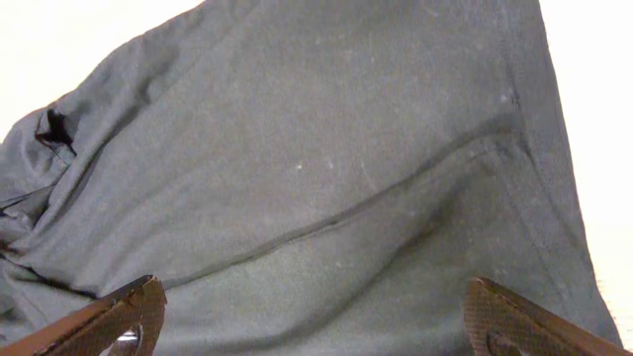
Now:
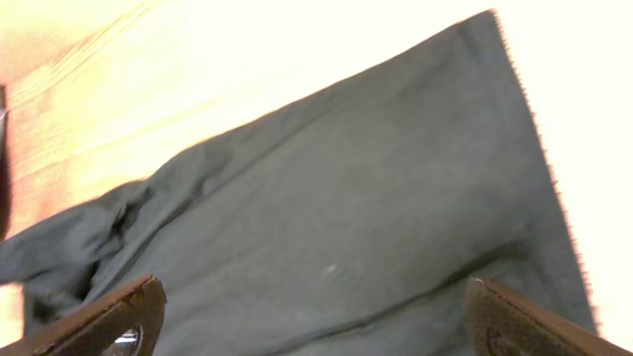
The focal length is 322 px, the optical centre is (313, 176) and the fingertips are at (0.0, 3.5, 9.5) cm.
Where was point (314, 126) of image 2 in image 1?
[270, 2]
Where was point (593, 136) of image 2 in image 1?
out of view
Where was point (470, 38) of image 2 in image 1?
out of view
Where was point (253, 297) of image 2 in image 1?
[218, 205]
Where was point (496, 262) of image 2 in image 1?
[476, 140]
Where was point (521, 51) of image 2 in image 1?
out of view
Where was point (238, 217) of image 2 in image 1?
[192, 120]
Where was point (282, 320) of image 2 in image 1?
[250, 227]
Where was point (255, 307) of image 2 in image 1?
[221, 215]
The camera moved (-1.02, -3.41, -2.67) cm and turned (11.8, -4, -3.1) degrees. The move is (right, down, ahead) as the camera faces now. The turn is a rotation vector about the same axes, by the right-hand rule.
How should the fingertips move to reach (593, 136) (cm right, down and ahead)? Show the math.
Match in image 1: out of view, so can't triangulate
Depth by eye ~ 20.1 cm
Right of the camera ~ 17.7 cm
Down from the camera ~ -2.5 cm
Offset = (right, down, depth) - fingertips = (17.7, -2.5, 20.1) - (0.0, 3.5, 9.5) = (17.7, -6.0, 10.6) cm
Between the fingers? no
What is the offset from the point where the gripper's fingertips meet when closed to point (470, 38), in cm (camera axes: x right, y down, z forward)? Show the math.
Match in image 1: out of view, so can't triangulate
Depth by eye ~ 23.8 cm
Right of the camera ~ 11.7 cm
Down from the camera ~ -10.4 cm
Offset = (right, down, depth) - fingertips = (11.7, -10.4, 23.8) - (0.0, 3.5, 9.5) = (11.7, -13.9, 14.3) cm
Between the fingers? no
